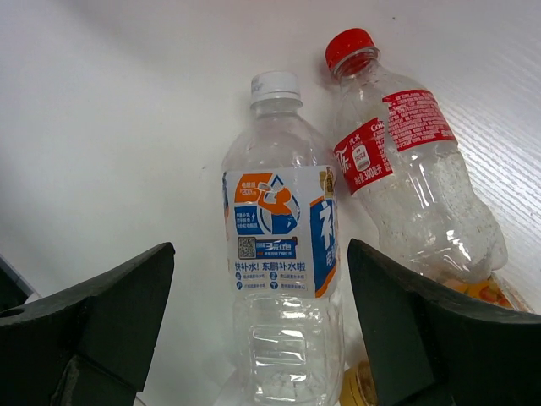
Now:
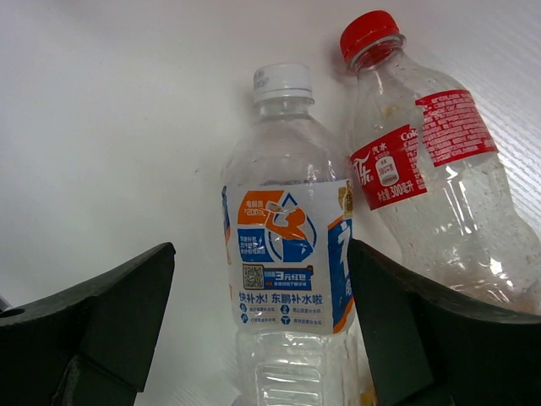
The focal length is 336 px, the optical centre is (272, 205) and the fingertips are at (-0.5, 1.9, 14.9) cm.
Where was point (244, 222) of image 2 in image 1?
[239, 200]
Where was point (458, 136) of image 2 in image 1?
[418, 126]
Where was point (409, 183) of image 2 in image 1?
[378, 167]
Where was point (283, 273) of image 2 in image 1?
[272, 244]
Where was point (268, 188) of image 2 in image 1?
[260, 171]
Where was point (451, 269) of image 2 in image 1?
[416, 240]
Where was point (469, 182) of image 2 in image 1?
[427, 164]
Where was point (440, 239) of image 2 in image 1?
[406, 215]
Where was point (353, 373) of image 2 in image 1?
[335, 337]
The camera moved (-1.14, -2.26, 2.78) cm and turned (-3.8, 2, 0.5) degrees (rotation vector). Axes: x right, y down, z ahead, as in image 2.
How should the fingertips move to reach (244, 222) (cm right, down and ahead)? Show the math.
In image 1: (239, 200)
Lens distortion: small
Corrected for the turn = (239, 200) rotated by (3.8, -2, -0.5) degrees = (227, 178)
Parallax in y = 178 - 222 = -44 px
Pixels from centre = 178 - 205 = -27 px
Depth = (focal length * move down - pixels from centre * move ahead) / parallax = (336 * (-2.26) - (-27) * 2.78) / (-44) = (-759.36 - (-75.06)) / (-44) = -684.3 / (-44) = 15.6 cm
Right of the camera = (x - centre x) * depth / focal length = (244 - 272) * 15.6 / 336 = -1.3 cm
Down from the camera = (y - centre y) * depth / focal length = (222 - 205) * 15.6 / 336 = 0.8 cm
Offset = (right, down, depth) - fingertips = (-1.3, 0.8, 15.6) - (-0.5, 1.9, 14.9) = (-0.8, -1.1, 0.7) cm
Would closing now pinch that exact spot? maybe
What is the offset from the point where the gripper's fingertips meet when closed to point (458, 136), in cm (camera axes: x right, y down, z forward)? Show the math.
In image 1: (418, 126)
Lens distortion: small
Corrected for the turn = (418, 126) rotated by (3.8, -2, -0.5) degrees = (406, 102)
Parallax in x = 406 - 458 = -52 px
Pixels from centre = 406 - 272 = 134 px
Depth = (focal length * move right - pixels from centre * move ahead) / parallax = (336 * (-1.14) - 134 * 2.78) / (-52) = (-383.04 - 372.52) / (-52) = -755.56 / (-52) = 14.5 cm
Right of the camera: about 8.2 cm
Down from the camera: about -3.0 cm
Offset = (right, down, depth) - fingertips = (8.2, -3.0, 14.5) - (-0.5, 1.9, 14.9) = (8.7, -4.9, -0.4) cm
Would closing now pinch that exact spot? no
